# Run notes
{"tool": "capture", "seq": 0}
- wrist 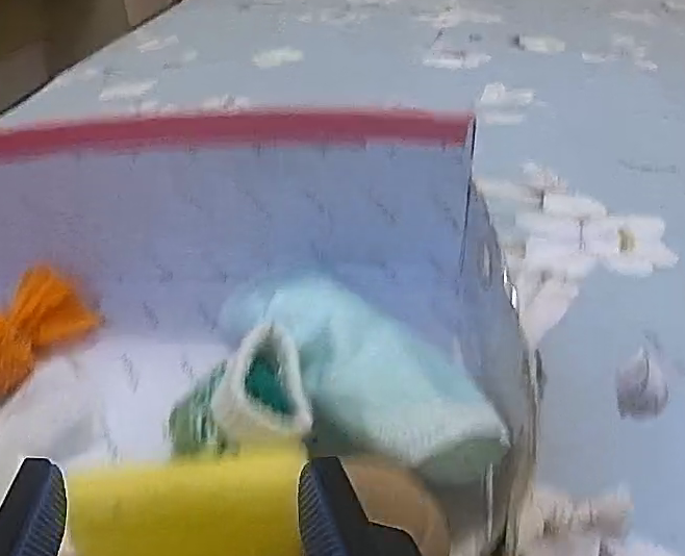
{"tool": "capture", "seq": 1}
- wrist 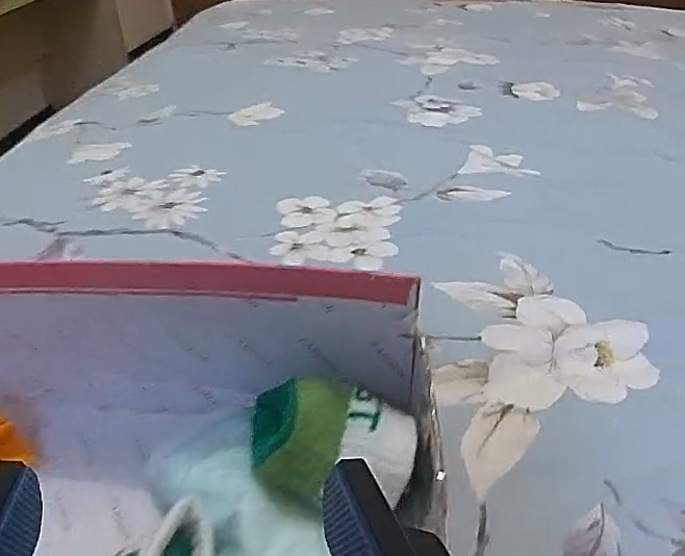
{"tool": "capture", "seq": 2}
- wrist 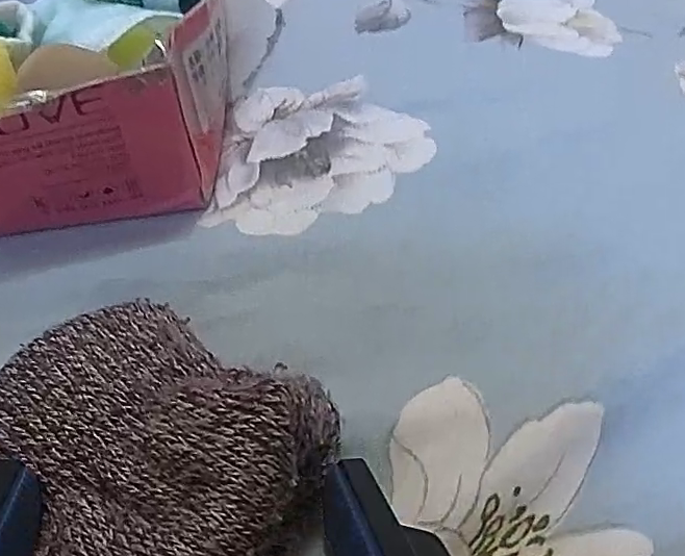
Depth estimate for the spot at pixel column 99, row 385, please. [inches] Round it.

4in

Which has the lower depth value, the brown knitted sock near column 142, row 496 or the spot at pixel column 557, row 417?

the brown knitted sock near column 142, row 496

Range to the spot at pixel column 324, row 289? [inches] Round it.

6in

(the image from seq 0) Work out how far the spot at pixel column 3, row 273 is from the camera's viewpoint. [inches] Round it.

12in

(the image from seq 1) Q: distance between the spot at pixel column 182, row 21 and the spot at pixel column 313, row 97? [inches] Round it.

115in

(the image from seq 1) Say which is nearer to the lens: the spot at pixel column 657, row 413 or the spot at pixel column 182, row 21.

the spot at pixel column 657, row 413

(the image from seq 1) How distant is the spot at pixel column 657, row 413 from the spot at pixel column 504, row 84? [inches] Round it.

20in

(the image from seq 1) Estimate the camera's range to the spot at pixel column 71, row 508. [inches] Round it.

9in

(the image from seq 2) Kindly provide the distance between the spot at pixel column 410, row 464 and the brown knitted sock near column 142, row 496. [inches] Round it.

2in

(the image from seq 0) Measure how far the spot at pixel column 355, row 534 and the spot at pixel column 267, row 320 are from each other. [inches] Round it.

6in

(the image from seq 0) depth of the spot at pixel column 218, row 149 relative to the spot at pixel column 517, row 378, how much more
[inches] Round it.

2in

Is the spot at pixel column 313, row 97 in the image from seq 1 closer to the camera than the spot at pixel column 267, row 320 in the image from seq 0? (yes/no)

no

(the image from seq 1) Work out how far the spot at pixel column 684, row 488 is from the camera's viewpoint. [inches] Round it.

9in

